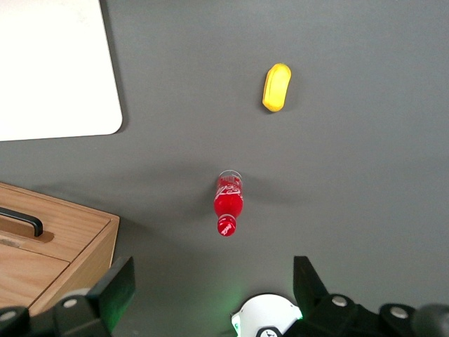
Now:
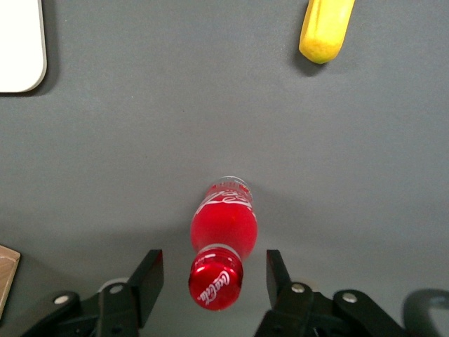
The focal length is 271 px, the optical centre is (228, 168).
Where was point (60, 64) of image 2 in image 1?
[129, 116]
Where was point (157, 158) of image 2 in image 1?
[188, 163]
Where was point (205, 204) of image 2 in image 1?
[219, 194]
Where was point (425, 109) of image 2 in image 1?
[334, 128]
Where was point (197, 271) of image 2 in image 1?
[220, 224]
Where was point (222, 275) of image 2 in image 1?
[228, 225]
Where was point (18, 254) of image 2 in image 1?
[118, 217]
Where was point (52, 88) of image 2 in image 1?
[126, 129]
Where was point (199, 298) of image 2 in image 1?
[221, 232]
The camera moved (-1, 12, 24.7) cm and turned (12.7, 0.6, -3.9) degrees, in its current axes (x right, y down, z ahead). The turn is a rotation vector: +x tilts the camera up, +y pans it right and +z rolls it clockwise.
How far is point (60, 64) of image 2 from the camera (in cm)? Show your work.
In image 1: (129, 116)
Lens distortion: small
With the camera's turn undone = (129, 116) rotated by (-12.7, -0.6, 3.9) degrees = (129, 170)
Shift in y = 170 - 64 = 106 px
Pixels from centre = 170 - 168 = 2 px
Depth = (focal length * move down - pixels from centre * move ahead) / shift = (271 * 12 - 2 * 24.7) / 106 = (3252 - 49.4) / 106 = 3202.6 / 106 = 30.2 cm
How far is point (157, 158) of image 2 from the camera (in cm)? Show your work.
In image 1: (188, 163)
Lens distortion: small
With the camera's turn undone = (188, 163) rotated by (-12.7, -0.6, 3.9) degrees = (183, 221)
Shift in y = 221 - 158 = 63 px
Pixels from centre = 221 - 168 = 53 px
Depth = (focal length * move down - pixels from centre * move ahead) / shift = (271 * 12 - 53 * 24.7) / 63 = (3252 - 1309.1) / 63 = 1942.9 / 63 = 30.8 cm
